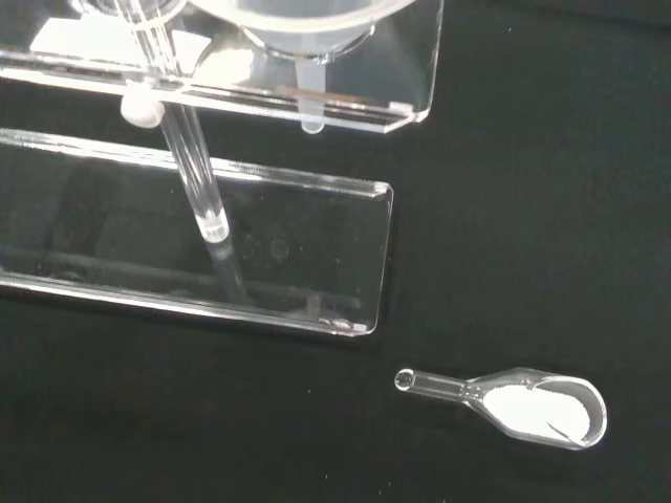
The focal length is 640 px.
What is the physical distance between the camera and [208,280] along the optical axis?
364mm

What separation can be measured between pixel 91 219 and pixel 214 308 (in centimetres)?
9.3

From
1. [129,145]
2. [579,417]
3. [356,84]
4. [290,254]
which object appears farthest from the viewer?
[129,145]

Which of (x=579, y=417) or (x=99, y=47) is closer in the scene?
(x=99, y=47)

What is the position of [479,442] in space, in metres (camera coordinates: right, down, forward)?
(0.073, 0.099, 0.333)

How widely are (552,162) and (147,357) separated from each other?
270 mm

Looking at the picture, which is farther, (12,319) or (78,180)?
(78,180)

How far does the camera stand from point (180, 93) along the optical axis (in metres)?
0.200

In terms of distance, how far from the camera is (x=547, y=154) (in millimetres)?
410

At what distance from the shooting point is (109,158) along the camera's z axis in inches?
15.57

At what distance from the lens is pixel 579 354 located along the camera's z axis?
13.99 inches

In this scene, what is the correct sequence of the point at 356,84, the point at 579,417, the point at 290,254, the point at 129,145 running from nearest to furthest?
the point at 356,84
the point at 579,417
the point at 290,254
the point at 129,145

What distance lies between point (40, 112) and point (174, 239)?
128 mm

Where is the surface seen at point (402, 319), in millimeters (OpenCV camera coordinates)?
(36, 38, 360)

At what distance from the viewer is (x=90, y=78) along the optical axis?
0.198 m

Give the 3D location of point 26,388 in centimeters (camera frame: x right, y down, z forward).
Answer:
(-16.2, 7.1, 33.6)

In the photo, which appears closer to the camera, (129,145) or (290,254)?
(290,254)

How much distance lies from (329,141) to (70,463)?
234 mm

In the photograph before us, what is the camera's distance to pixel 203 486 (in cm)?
31.9

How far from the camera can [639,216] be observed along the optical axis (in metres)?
0.394

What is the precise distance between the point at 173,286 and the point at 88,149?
10.9 cm

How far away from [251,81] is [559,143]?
0.906ft

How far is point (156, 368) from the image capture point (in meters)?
0.343
